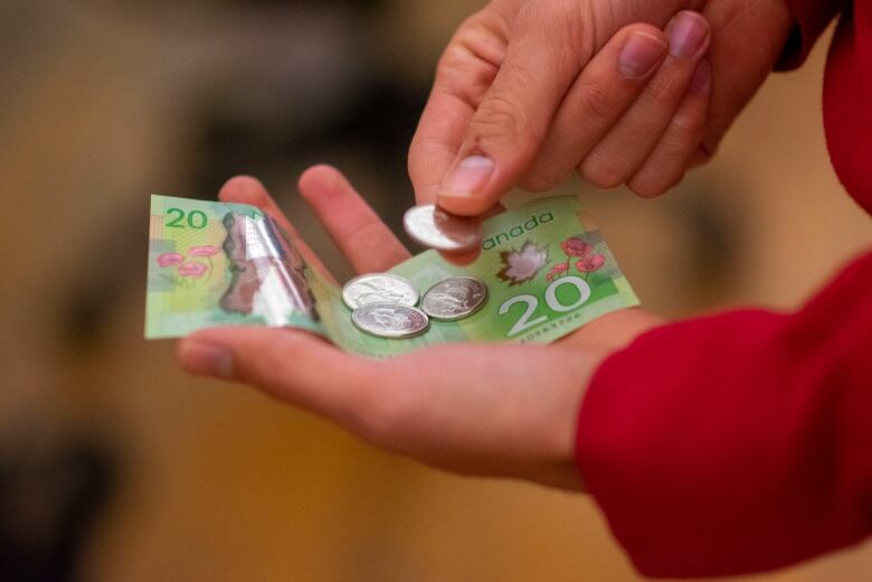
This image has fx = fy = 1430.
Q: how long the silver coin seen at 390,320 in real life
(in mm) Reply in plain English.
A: It comes to about 22 mm.
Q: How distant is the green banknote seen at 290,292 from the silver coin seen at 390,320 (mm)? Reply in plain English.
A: My estimate is 37 mm.
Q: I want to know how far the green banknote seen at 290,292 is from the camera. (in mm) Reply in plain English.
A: Looks like 381 mm.
